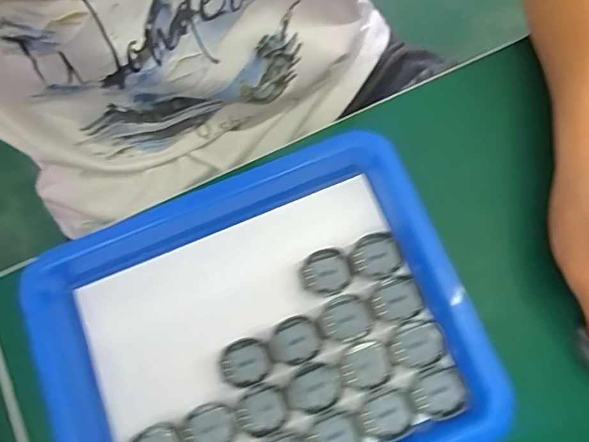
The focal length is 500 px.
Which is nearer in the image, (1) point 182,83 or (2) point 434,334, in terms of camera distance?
(2) point 434,334

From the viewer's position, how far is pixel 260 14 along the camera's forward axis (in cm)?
32.2

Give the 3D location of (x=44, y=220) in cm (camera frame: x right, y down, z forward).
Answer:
(-61.5, -0.1, 122.7)

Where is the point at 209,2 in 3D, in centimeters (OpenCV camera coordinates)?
(-5.0, -12.7, 29.0)

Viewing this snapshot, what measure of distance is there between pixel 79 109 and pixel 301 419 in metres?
0.26

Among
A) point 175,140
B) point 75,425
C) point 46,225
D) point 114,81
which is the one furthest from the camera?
point 46,225

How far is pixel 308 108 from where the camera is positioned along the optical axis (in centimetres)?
40.5

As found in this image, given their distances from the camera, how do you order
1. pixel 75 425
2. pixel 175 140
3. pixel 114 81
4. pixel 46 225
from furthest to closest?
pixel 46 225
pixel 175 140
pixel 114 81
pixel 75 425

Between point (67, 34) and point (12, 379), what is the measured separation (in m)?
0.19

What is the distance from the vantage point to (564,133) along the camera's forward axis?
263mm

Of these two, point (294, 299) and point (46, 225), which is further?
point (46, 225)

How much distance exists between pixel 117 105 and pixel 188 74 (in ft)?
0.26

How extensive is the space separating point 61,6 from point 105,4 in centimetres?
2.3

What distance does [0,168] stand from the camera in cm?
121.5

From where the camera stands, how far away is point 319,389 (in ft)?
0.86

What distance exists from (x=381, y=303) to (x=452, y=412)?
65mm

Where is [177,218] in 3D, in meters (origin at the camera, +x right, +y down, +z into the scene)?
(-0.072, -0.001, 0.305)

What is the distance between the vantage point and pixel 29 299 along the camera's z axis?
265 mm

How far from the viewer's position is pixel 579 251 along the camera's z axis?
0.790ft

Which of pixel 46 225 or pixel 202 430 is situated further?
pixel 46 225

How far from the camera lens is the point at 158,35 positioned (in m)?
0.28

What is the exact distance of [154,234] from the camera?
11.87 inches

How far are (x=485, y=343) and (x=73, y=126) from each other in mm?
310
